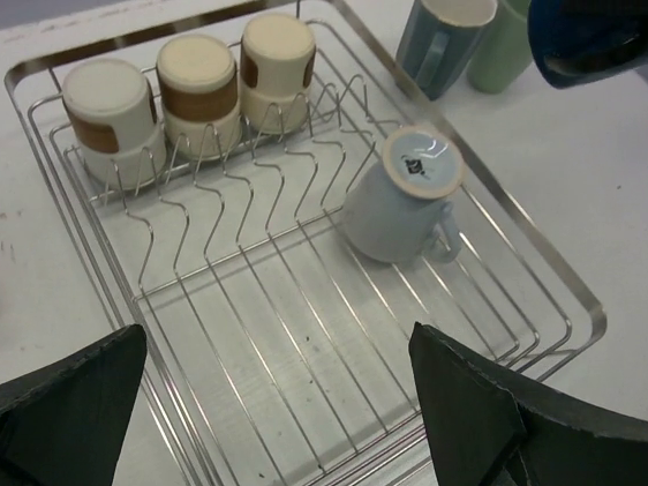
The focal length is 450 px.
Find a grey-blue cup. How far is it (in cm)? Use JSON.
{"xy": [396, 212], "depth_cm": 35.3}
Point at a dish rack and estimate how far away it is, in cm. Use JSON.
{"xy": [280, 386], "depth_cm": 38.2}
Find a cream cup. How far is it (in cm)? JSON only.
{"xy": [195, 64], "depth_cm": 36.8}
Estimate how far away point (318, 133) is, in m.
0.499
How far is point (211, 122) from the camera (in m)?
0.395
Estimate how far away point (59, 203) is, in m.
0.423
